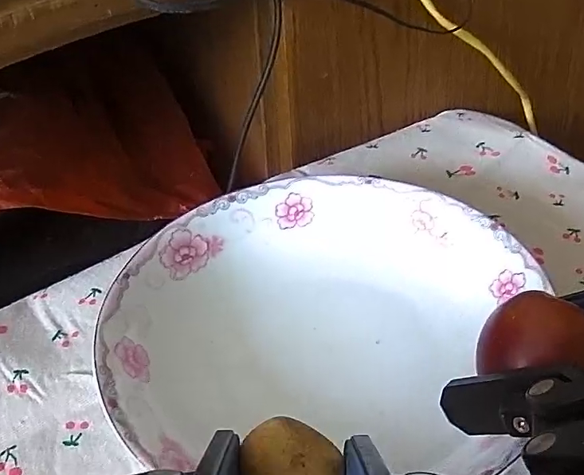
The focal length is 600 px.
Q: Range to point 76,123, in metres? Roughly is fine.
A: approximately 0.38 metres
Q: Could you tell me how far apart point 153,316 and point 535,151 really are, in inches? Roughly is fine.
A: approximately 10 inches
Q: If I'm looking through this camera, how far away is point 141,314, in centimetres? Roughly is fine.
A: approximately 24 centimetres
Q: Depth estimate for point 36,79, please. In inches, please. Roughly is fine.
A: approximately 15 inches
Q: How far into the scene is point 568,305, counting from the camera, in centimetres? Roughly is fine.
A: approximately 17 centimetres
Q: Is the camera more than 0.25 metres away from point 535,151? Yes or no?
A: yes
